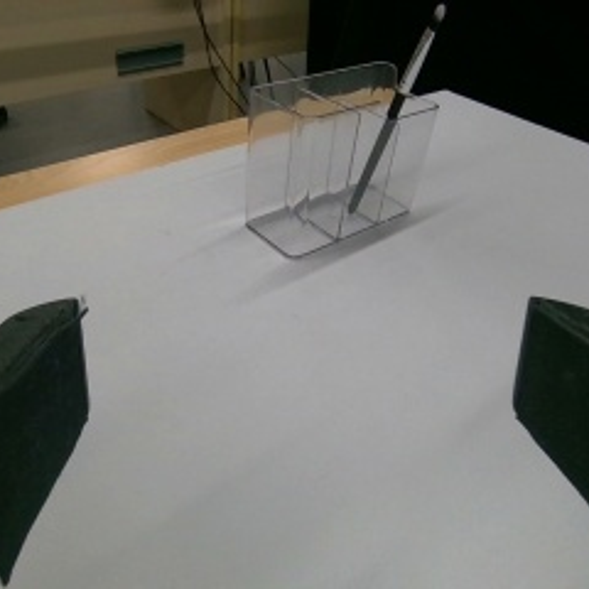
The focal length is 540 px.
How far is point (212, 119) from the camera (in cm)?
182.8
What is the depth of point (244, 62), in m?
1.693
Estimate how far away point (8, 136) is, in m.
1.947
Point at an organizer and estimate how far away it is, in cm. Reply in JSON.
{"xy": [290, 202], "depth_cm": 34.4}
